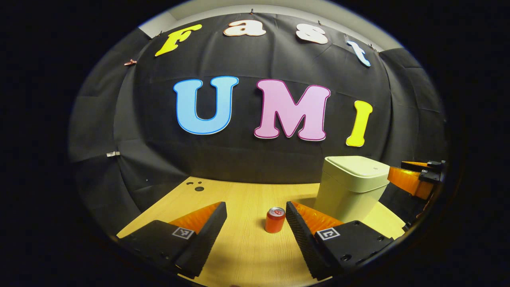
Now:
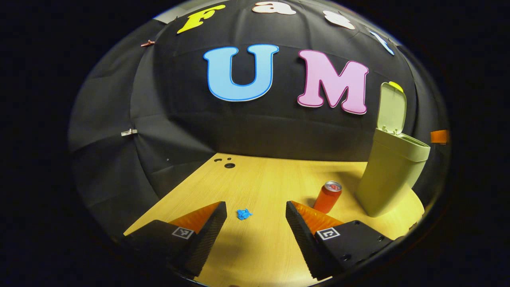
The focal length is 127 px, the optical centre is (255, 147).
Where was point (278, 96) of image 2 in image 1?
[239, 127]
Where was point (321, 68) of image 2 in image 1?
[278, 99]
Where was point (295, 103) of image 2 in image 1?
[252, 136]
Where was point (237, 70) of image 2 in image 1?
[201, 104]
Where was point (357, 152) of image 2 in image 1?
[320, 174]
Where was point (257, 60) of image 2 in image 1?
[218, 94]
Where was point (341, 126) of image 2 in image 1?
[300, 152]
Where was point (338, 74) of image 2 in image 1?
[295, 102]
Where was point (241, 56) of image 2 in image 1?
[205, 89]
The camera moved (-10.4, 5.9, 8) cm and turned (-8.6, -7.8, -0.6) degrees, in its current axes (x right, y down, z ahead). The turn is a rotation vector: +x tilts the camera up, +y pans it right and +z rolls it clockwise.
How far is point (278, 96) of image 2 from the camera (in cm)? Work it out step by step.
Match in image 1: (239, 127)
Lens distortion: too large to triangulate
Depth by eye ≈ 49.8 cm
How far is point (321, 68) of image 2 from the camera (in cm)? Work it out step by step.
Match in image 1: (278, 99)
Lens distortion: too large to triangulate
Depth by eye ≈ 39.2 cm
